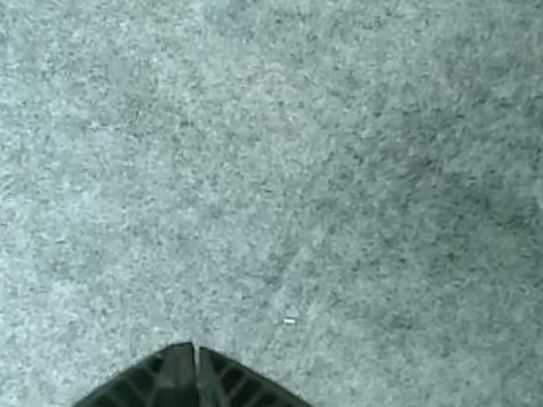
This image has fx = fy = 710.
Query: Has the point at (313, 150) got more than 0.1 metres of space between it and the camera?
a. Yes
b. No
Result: a.
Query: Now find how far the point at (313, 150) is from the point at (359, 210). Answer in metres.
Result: 0.022 metres
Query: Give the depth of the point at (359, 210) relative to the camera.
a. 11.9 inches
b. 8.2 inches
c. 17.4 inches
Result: b.
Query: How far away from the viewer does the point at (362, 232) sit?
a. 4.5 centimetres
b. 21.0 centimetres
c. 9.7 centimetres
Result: b.
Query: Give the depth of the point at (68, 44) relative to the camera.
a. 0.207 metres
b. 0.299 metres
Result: a.
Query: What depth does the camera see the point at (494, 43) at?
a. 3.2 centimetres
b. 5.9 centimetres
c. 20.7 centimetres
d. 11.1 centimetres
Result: c.
